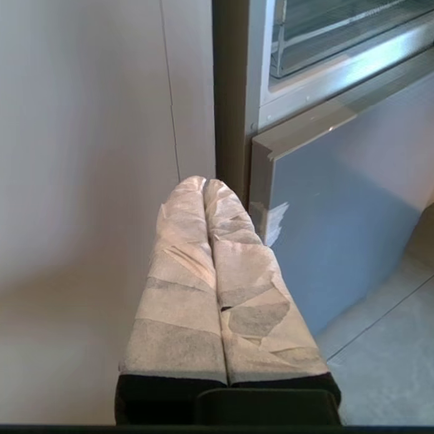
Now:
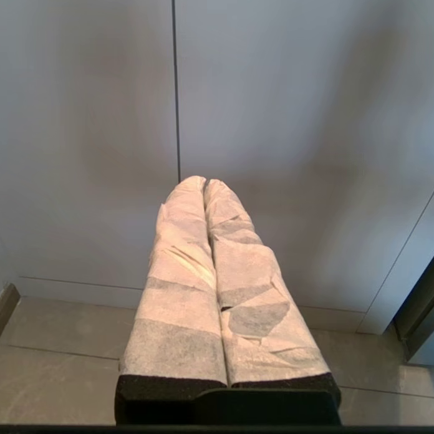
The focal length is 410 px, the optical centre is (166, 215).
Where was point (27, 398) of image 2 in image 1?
out of view
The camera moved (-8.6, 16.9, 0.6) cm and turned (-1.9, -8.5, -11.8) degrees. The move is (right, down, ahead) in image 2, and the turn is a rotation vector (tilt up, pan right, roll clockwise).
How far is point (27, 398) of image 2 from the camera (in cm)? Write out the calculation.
Same point in image 1: out of view, so can't triangulate
Estimated depth ≈ 100.7 cm
